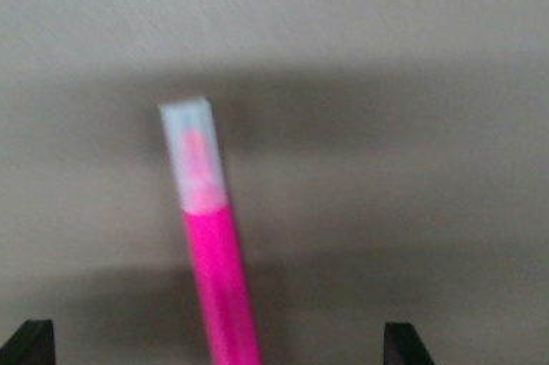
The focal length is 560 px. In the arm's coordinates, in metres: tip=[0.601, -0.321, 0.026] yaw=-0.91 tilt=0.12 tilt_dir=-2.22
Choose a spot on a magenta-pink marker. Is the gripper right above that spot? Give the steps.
Magenta-pink marker: pixel (222, 303)
Spot straight below the gripper: (223, 294)
Gap right in the image: about 0.000 m
Gap up in the image: about -0.004 m
Image right, in the arm's axes = (cos(yaw), sin(yaw)) = (cos(-0.91), sin(-0.91)) = (0.614, -0.790)
Image up, in the arm's axes = (-sin(yaw), cos(yaw)) = (0.790, 0.614)
Move = gap right * image right + gap up * image up = 0.000 * (0.614, -0.790) + (-0.004) * (0.790, 0.614) = (-0.003, -0.002) m
New position = tip + move = (0.601, -0.321) + (-0.003, -0.002) = (0.598, -0.323) m
Distance to move = sqrt((-0.003)^2 + (-0.002)^2) = 0.004 m
Lined up (within 0.02 m)? 0.004 < 0.02, so yes
